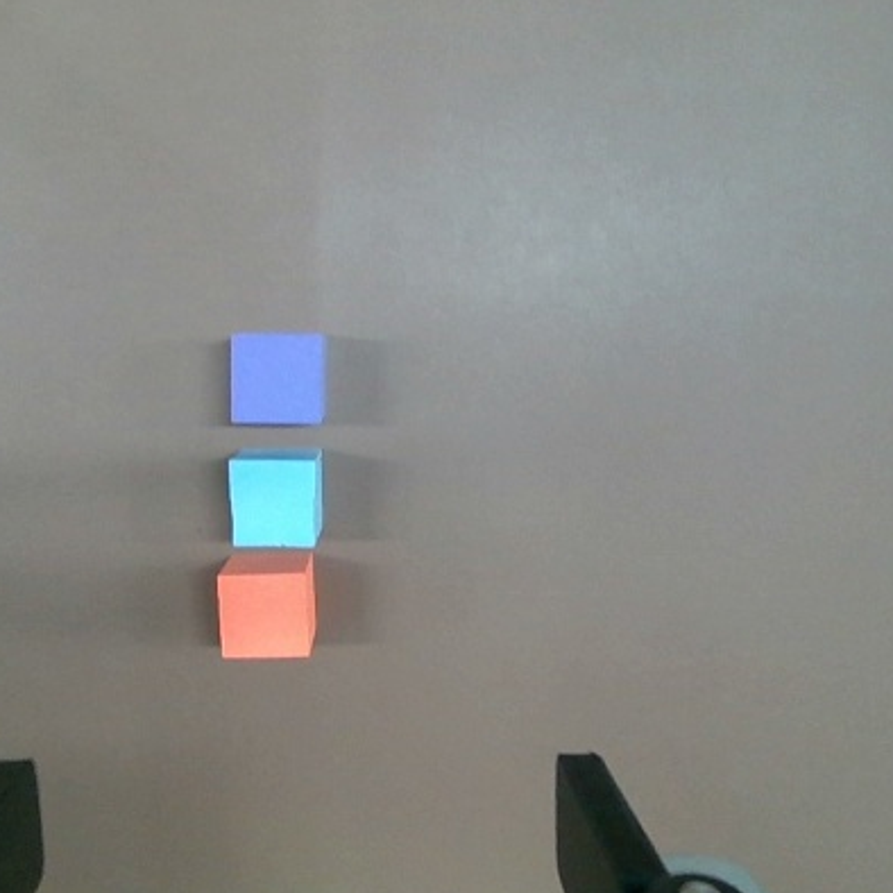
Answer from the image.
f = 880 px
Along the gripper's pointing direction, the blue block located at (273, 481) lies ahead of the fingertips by 43.8 cm.
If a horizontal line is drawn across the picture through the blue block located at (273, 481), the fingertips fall below it.
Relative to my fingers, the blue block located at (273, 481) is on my left.
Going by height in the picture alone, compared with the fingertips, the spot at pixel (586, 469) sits higher.
